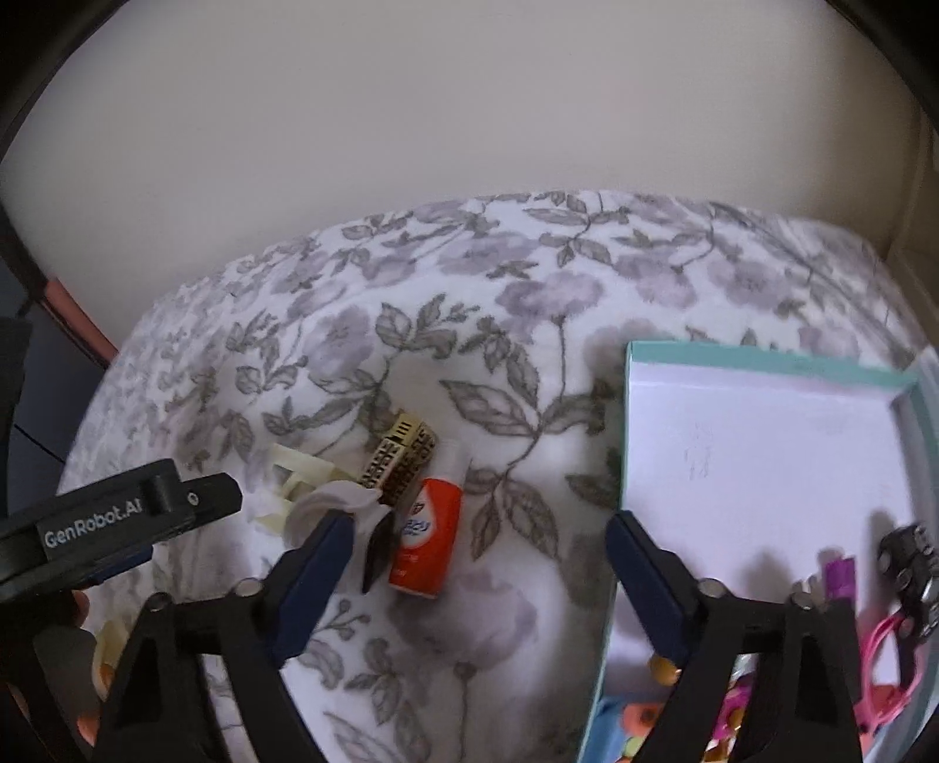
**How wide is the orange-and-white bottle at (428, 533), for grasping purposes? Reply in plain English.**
In reality, the orange-and-white bottle at (428, 533) is 2.2 centimetres wide.

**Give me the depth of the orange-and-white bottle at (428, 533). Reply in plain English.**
From the viewpoint of this photo, the orange-and-white bottle at (428, 533) is 14.4 centimetres away.

